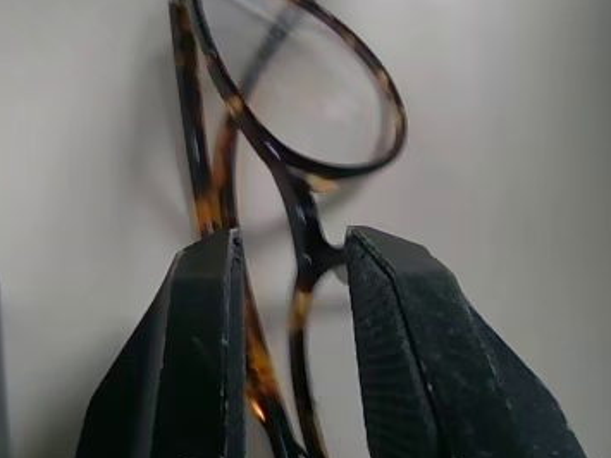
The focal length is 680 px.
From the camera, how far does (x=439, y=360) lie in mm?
70

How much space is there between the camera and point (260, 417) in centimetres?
11.4

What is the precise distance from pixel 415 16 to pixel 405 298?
0.088 meters

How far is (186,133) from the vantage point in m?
0.133

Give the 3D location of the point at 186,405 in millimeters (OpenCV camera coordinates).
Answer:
(-11, 17, 65)

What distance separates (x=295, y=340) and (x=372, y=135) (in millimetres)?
44

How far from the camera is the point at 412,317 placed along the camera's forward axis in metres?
0.075

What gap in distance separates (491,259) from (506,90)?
0.121 ft

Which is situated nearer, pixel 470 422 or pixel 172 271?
pixel 470 422

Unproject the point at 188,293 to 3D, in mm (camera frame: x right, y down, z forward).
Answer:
(-13, 7, 79)

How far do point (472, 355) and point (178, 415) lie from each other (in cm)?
3.0

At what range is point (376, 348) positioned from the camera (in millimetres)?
83

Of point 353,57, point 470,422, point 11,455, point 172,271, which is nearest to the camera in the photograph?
point 470,422

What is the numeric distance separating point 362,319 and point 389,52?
73 millimetres

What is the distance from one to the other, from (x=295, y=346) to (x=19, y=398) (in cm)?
4.8

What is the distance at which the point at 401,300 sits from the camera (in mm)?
77

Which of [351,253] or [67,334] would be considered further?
[67,334]

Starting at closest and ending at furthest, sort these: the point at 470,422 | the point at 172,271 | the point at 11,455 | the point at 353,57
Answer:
the point at 470,422, the point at 172,271, the point at 11,455, the point at 353,57

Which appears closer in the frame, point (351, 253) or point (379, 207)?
point (351, 253)

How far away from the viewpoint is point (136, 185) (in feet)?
0.423

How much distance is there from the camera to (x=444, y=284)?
0.080 meters

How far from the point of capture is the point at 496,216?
0.431 ft

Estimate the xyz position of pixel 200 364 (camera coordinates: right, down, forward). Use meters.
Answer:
(-0.011, 0.014, 0.069)
